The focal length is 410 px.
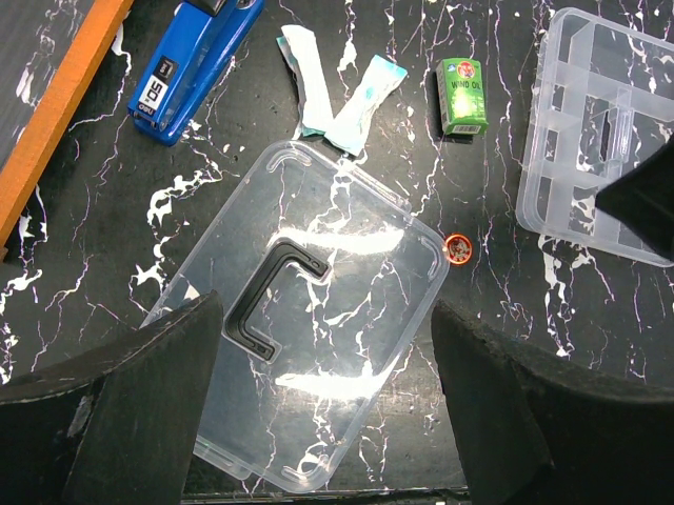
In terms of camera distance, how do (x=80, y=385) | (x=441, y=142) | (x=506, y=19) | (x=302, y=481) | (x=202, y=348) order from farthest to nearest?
(x=506, y=19), (x=441, y=142), (x=302, y=481), (x=202, y=348), (x=80, y=385)

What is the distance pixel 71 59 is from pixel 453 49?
0.982 feet

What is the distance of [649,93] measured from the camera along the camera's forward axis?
391 mm

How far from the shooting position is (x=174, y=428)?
0.107 m

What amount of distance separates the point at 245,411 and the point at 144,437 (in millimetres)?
224

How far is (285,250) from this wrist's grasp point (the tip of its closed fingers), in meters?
0.149

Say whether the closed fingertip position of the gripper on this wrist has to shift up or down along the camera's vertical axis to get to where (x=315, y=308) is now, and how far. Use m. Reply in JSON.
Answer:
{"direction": "down", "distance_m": 0.022}

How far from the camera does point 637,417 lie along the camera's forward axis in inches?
1.95

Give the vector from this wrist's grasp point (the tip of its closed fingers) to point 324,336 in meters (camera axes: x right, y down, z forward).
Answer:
(-0.002, 0.043, 0.166)

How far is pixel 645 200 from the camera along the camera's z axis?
245 millimetres

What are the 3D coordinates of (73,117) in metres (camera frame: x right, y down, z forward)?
(-0.187, -0.101, 0.297)

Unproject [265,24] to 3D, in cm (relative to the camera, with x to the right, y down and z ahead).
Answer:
(-5.1, -18.6, 32.9)

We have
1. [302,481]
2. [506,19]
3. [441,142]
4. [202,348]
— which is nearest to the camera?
[202,348]

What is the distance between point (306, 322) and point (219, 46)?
0.720 ft

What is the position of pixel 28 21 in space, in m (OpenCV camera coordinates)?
(-0.218, -0.170, 0.296)

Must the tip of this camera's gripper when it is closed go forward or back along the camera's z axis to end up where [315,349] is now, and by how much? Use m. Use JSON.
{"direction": "forward", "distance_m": 0.164}

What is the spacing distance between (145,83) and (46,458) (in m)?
0.268

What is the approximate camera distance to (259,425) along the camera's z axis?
0.301 m

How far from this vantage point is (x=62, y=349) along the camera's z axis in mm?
283

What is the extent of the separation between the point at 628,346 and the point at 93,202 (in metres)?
0.457

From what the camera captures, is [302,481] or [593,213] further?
[593,213]

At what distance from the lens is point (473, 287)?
341 mm

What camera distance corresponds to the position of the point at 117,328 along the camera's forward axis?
290 millimetres

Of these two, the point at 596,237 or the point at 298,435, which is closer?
the point at 298,435

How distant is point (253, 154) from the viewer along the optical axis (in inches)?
12.53

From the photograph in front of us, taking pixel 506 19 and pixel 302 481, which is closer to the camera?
pixel 302 481

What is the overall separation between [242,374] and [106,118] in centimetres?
21.3
